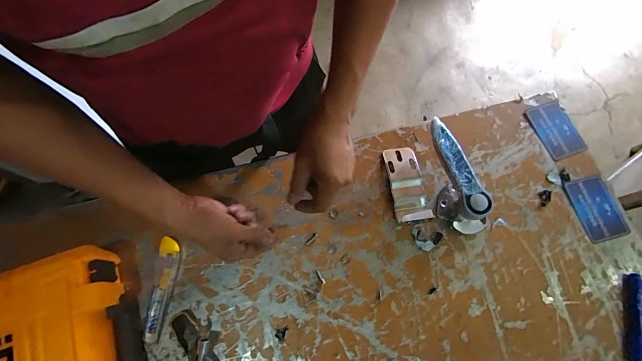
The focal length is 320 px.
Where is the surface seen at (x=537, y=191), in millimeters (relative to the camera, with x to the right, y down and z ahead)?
(385, 19, 578)

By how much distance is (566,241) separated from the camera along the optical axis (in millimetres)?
548

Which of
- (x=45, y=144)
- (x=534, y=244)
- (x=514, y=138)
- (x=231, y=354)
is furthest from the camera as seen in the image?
(x=514, y=138)

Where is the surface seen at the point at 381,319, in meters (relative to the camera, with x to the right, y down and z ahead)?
(0.094, 0.217, 0.509)

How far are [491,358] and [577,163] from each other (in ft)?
1.265

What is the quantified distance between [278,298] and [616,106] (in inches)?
74.39

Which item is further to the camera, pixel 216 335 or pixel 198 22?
pixel 216 335

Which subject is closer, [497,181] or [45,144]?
[45,144]

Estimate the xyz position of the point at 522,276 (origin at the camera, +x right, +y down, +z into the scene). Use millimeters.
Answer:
(329, 157, 530)

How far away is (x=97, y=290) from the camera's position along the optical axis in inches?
17.83

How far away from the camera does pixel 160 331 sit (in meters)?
0.501

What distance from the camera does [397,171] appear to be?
57.4 centimetres

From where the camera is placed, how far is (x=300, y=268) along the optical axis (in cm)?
52.9

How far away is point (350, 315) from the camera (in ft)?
1.666

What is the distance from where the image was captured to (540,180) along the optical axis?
1.920ft

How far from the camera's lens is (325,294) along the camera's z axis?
51.8 cm

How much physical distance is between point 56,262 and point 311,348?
0.377 m

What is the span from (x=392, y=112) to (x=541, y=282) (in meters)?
1.124

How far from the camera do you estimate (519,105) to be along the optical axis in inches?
25.25

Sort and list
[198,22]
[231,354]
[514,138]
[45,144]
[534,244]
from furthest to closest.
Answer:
[514,138] > [534,244] > [231,354] > [45,144] > [198,22]

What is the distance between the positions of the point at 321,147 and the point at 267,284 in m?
0.255

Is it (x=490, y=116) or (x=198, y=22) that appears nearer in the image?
(x=198, y=22)

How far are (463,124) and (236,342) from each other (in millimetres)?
552
